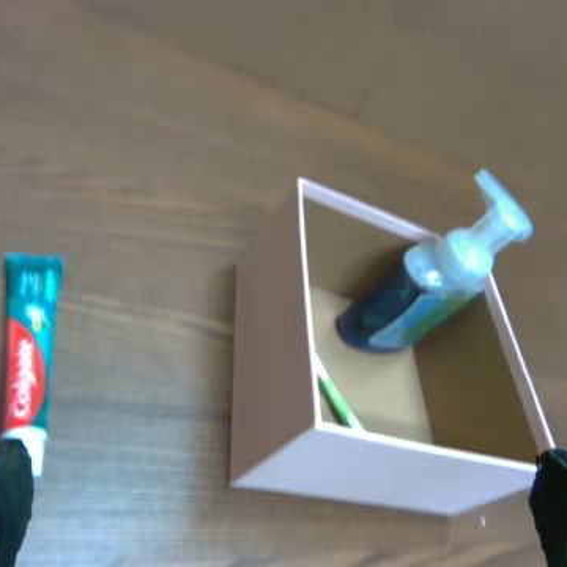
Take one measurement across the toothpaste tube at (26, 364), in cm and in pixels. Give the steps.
Actual span: about 2.3 cm
Opposite edges: (5, 364), (50, 365)
Span in the image = sqrt((50 - 5)^2 + (365 - 364)^2) = 45 px
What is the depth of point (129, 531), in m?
0.28
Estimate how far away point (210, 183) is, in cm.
47.5
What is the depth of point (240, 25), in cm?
57.9
